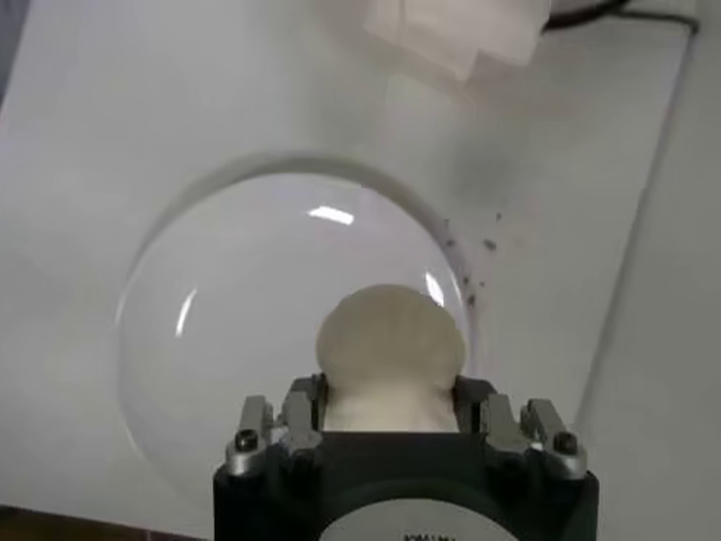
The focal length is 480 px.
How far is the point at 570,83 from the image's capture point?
46.1 cm

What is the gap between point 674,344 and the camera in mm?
484

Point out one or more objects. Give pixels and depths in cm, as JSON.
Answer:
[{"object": "bare plate", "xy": [215, 353], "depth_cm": 41.8}]

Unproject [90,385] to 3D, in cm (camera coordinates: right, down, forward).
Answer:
(-22.9, 9.8, 40.8)

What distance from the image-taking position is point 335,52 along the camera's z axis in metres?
0.424

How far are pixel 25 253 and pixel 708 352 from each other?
0.624m

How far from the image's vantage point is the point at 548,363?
477 mm

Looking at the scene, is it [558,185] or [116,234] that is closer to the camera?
[116,234]

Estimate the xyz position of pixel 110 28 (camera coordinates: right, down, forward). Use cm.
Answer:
(-20.4, -19.8, 39.4)

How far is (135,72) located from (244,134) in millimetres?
99

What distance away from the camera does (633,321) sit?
0.487 m

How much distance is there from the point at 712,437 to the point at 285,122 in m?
0.476

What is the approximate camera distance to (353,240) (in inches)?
16.84

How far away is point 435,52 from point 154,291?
324 millimetres

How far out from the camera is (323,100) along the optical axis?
1.394 feet

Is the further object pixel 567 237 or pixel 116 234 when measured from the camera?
pixel 567 237

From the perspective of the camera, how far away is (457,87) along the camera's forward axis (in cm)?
44.4
